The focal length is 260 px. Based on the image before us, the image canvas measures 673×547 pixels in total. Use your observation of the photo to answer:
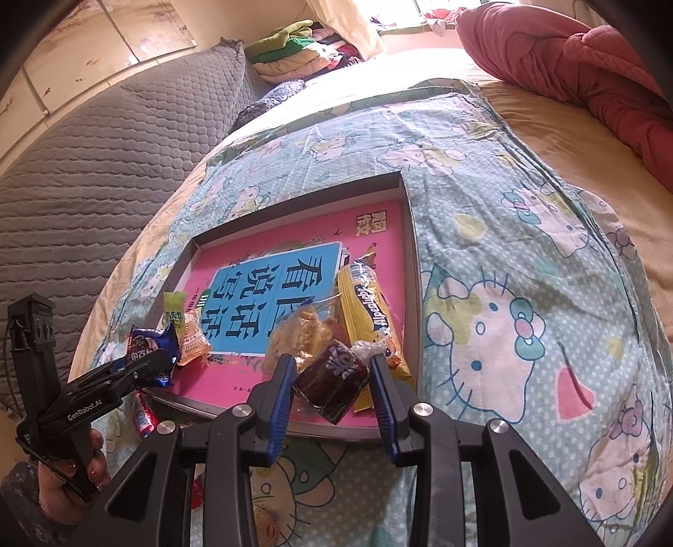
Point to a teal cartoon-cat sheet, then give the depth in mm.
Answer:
(504, 261), 164 mm

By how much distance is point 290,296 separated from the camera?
0.22 m

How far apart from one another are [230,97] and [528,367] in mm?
1483

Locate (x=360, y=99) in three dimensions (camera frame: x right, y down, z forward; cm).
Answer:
(6.2, -45.6, 47.4)

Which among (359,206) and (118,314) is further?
(118,314)

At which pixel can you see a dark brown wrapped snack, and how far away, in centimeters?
[336,378], 10.1 centimeters

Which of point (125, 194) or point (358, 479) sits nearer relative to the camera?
point (358, 479)

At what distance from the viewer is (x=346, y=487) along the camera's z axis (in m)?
0.12

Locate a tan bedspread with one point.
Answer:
(568, 139)

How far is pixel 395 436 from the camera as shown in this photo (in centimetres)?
7.0

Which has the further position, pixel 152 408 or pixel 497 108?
pixel 497 108

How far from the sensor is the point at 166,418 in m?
0.19

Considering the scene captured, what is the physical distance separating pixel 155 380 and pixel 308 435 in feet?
0.48

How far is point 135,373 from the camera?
15.3cm

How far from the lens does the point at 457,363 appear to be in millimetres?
136

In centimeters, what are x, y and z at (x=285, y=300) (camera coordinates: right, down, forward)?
(-4.1, 0.5, 21.9)

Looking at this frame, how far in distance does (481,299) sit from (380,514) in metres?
0.15

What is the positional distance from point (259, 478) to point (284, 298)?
148mm

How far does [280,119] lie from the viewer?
0.67 meters

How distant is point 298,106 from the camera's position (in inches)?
28.81
